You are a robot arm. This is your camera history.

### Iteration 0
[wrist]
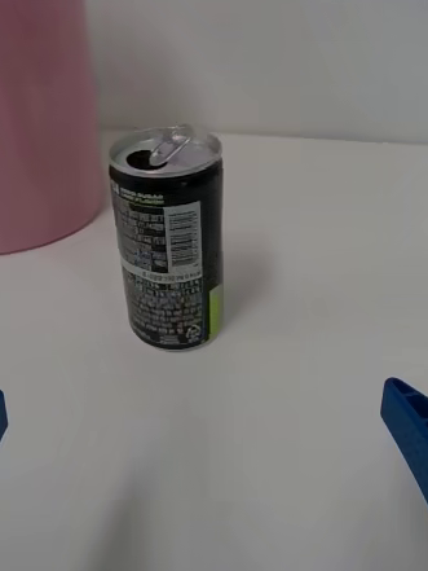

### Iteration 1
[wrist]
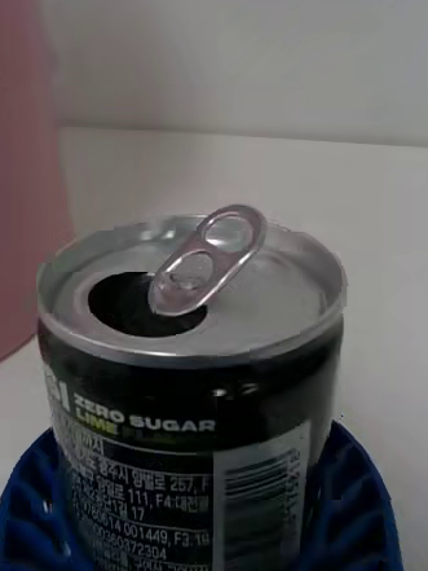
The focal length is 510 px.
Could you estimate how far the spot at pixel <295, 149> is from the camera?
13.4 in
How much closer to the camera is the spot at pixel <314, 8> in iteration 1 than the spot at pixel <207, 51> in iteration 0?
6.6 in
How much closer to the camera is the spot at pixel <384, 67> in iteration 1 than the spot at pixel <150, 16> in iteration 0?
5.3 in
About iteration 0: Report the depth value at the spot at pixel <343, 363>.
10.3 in
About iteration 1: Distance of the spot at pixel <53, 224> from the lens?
8.1 in
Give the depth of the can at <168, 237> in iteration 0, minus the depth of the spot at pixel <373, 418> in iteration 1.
1.3 in
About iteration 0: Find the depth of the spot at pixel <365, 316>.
11.4 in
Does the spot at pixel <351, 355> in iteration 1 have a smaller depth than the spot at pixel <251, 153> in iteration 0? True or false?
True
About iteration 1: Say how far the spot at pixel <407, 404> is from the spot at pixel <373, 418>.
0.6 in
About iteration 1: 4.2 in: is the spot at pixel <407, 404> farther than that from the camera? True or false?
True
